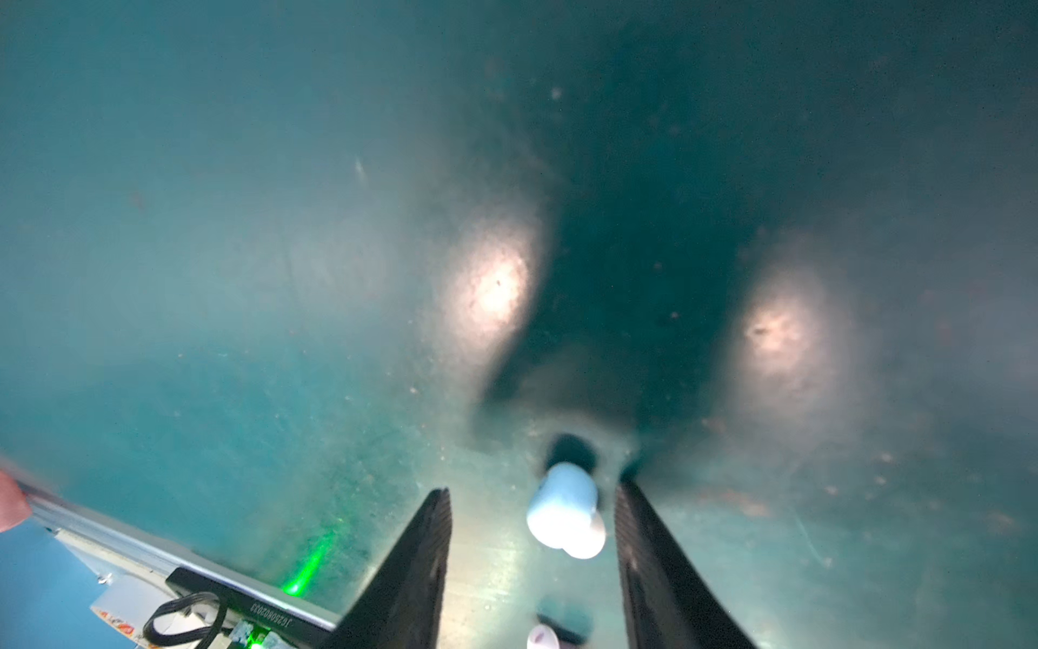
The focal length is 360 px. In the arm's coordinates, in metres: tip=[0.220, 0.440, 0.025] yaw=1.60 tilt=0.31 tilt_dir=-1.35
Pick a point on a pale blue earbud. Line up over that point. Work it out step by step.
Pale blue earbud: pixel (565, 509)
Where the gripper would land: (525, 502)
Gap right in the image: about 0.011 m
Gap up in the image: about 0.009 m
Image right, in the arm's axes = (cos(yaw), sin(yaw)) = (cos(1.60), sin(1.60)) = (-0.029, 1.000)
Image up, in the arm's axes = (-sin(yaw), cos(yaw)) = (-1.000, -0.029)
Move = gap right * image right + gap up * image up = 0.011 * (-0.029, 1.000) + 0.009 * (-1.000, -0.029) = (-0.009, 0.011) m
Goal = tip + move = (0.220, 0.440) + (-0.009, 0.011) = (0.211, 0.451) m
Distance to move = sqrt((-0.009)^2 + 0.011^2) = 0.014 m
Lined up already (within 0.02 m)? 0.014 < 0.02, so yes
